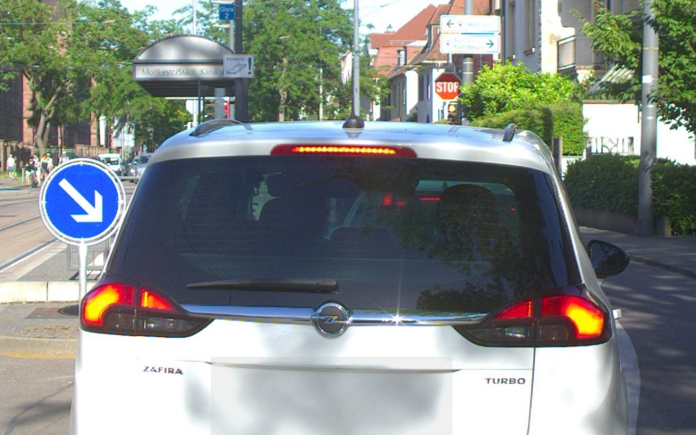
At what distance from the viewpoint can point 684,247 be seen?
101 ft

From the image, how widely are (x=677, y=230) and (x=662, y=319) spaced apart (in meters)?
16.1

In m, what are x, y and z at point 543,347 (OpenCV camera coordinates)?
(0.58, 0.38, 5.79)

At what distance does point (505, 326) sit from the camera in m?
5.84

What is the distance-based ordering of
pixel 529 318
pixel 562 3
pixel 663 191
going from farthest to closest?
1. pixel 562 3
2. pixel 663 191
3. pixel 529 318

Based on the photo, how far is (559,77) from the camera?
5948 cm

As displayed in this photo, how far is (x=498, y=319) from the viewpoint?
19.3 ft

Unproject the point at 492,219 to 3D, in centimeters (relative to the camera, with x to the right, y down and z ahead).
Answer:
(44, 1, 590)

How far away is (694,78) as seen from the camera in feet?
114

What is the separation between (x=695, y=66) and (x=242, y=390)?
2977cm

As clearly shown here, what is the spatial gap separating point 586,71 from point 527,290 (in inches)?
2356

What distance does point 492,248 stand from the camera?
232 inches

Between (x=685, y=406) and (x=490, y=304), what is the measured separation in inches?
270

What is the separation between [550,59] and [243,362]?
63.5 m

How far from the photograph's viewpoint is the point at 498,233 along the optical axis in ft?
19.3

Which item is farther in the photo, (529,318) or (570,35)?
(570,35)

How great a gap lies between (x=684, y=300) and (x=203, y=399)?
1568cm

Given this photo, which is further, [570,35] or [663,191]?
[570,35]

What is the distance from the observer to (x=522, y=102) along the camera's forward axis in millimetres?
57712

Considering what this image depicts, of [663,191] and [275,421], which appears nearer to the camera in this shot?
[275,421]

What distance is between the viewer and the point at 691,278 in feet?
82.5

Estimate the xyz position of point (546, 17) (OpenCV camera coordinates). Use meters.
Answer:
(7.09, -7.13, 70.18)

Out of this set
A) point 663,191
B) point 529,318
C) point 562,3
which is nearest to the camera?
point 529,318
